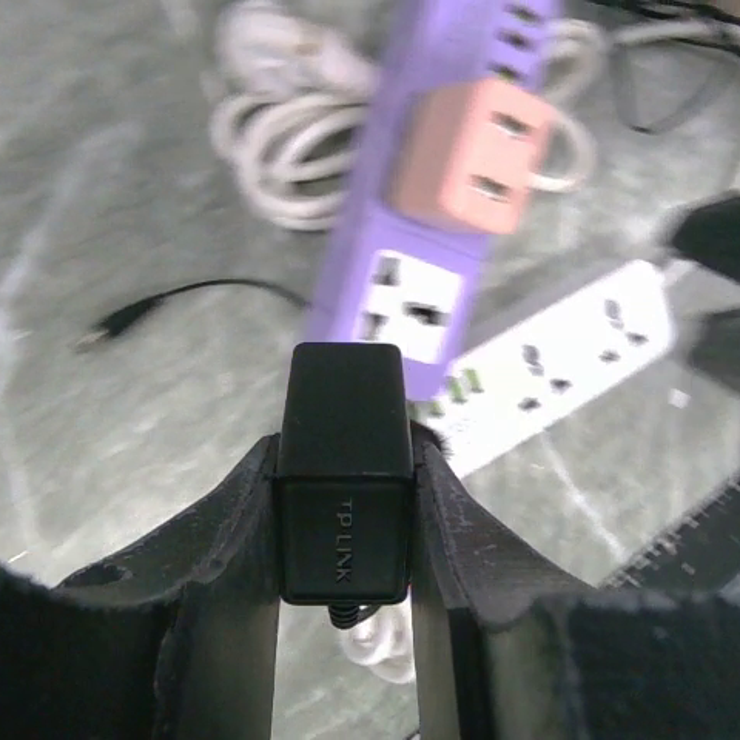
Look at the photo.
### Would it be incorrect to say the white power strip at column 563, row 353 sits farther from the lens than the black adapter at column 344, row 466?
no

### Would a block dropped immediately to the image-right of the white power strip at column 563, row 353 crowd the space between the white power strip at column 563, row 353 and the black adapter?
no

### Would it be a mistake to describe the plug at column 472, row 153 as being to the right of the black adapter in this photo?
no

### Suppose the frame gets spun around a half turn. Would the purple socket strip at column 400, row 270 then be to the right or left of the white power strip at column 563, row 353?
right

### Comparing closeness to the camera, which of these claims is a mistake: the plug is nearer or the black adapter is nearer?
the plug is nearer

